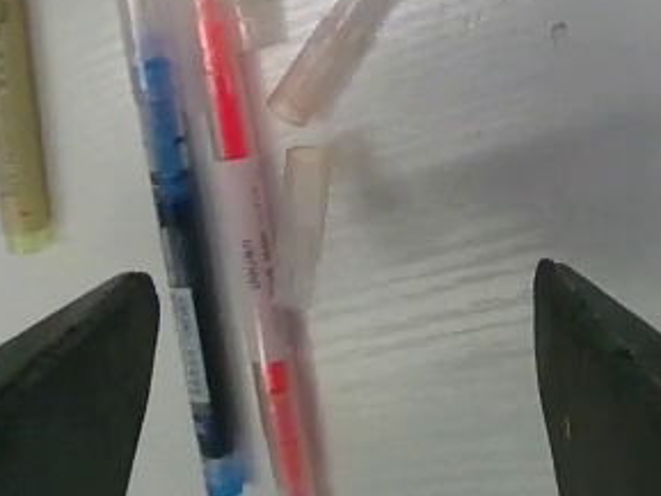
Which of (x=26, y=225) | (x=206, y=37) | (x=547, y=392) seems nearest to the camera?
(x=547, y=392)

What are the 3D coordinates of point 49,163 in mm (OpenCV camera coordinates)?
(-70, -21, 228)

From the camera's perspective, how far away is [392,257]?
0.201m

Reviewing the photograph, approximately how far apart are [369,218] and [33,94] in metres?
0.090

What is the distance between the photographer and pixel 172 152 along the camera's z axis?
208mm

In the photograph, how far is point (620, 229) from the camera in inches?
7.07

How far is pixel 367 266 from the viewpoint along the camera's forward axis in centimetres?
20.3

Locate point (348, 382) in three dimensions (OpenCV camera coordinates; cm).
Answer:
(0.5, 3.1, 21.5)

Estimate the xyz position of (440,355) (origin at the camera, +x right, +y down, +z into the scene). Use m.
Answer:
(0.025, 0.024, 0.204)

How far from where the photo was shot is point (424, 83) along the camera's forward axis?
7.29 inches

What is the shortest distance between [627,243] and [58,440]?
0.391 feet

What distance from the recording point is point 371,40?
18.6 cm

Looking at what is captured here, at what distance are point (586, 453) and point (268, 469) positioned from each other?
0.426 ft

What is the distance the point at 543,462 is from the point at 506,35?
9.5cm

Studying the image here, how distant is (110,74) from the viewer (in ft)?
0.699

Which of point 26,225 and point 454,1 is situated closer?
point 454,1

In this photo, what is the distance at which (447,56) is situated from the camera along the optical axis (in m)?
0.181

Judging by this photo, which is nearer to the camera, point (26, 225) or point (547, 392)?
point (547, 392)

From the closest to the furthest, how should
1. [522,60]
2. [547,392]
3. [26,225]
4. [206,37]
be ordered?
[547,392] < [522,60] < [206,37] < [26,225]

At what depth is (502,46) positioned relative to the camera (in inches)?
6.96

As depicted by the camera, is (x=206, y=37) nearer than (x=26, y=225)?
Yes

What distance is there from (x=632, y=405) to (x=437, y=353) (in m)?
0.111

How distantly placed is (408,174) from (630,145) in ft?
0.152
